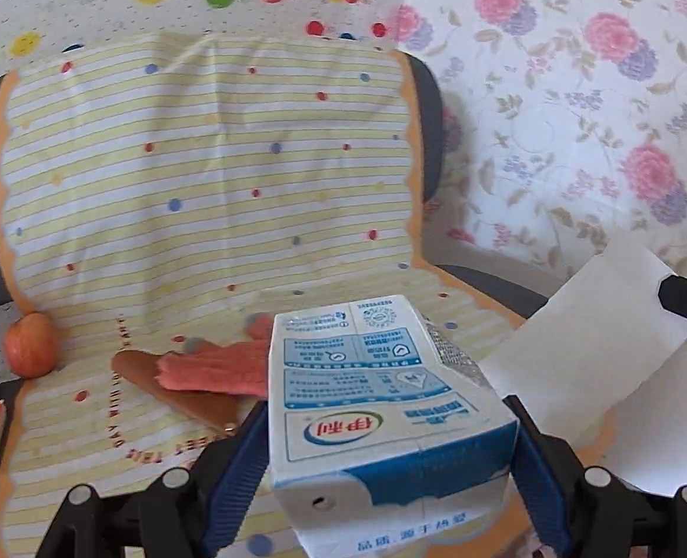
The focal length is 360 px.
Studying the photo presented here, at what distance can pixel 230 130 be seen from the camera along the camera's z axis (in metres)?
0.377

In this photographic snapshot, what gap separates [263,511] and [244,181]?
33.8 centimetres

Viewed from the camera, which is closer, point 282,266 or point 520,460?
point 520,460

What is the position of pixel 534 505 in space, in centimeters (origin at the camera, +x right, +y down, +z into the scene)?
(4.5, 5.4, 6.6)

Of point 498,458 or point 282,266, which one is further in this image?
point 282,266

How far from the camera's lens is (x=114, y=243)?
33.8cm

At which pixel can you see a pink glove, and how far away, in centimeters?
(216, 370), 27.5 centimeters

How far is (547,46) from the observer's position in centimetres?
52.7

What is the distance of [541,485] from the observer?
0.065 meters

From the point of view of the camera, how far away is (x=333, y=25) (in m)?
0.641

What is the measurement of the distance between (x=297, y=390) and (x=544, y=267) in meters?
0.718

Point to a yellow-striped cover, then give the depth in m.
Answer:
(197, 166), 0.364 m

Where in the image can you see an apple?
[31,346]

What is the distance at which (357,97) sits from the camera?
459mm

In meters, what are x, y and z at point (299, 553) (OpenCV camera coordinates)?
(-0.031, 0.155, 0.164)

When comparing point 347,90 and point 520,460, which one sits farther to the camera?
point 347,90

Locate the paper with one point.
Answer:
[587,354]

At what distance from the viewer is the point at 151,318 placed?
0.389m

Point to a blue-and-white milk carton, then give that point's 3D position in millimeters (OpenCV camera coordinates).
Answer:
(380, 395), at (10, 33, 99)

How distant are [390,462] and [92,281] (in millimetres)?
405

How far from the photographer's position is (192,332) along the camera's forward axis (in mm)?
381

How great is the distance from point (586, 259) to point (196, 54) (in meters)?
0.736
